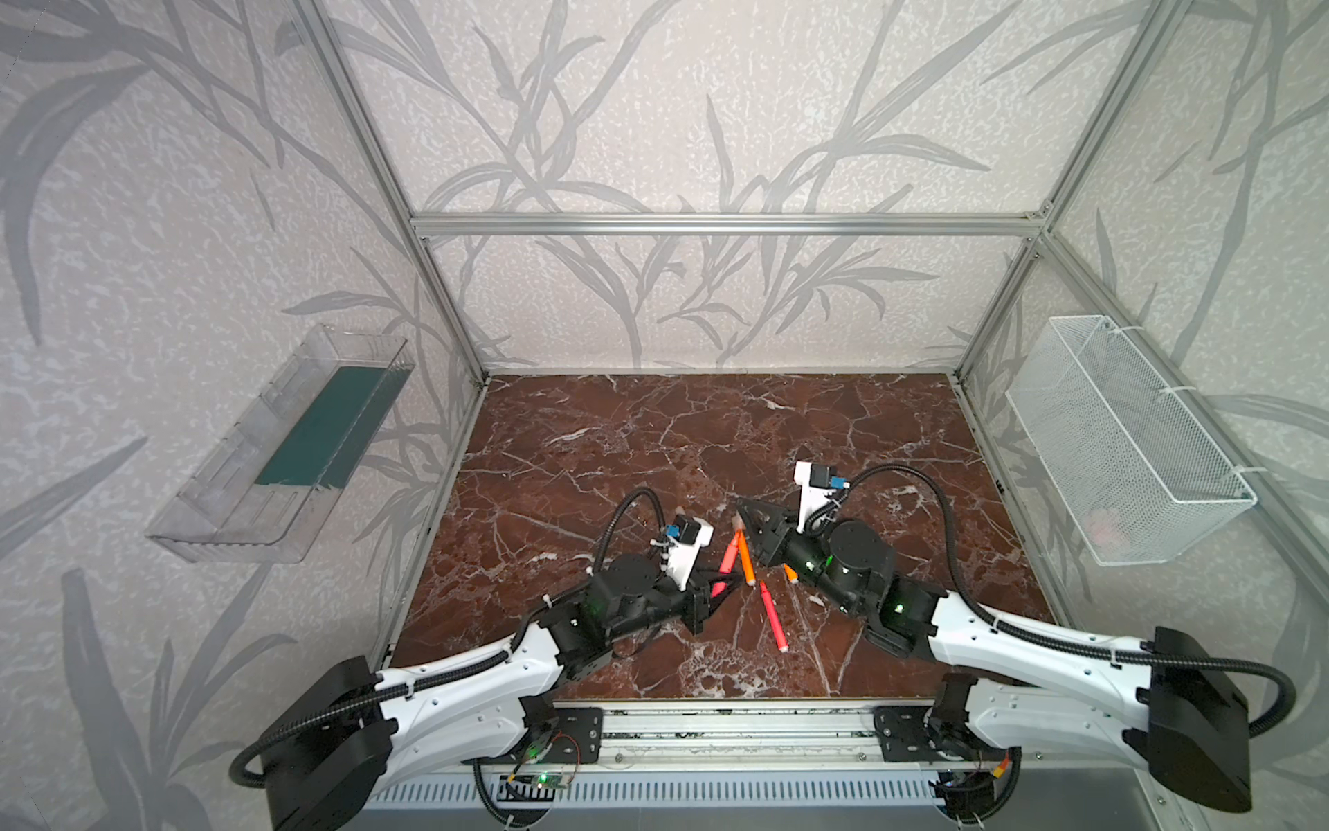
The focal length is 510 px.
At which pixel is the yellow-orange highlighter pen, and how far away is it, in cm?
(749, 572), 90.7 cm
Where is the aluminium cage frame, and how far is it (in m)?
(475, 363), 1.226 m
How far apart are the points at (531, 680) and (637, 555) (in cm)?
17.1
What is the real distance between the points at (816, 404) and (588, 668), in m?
0.773
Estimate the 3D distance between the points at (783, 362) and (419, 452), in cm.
84.2
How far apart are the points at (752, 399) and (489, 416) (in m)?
0.604
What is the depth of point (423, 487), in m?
1.053
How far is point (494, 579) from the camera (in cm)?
91.2
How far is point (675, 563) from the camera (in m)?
0.674
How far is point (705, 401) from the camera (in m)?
1.184
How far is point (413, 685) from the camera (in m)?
0.464
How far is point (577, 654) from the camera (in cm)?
58.1
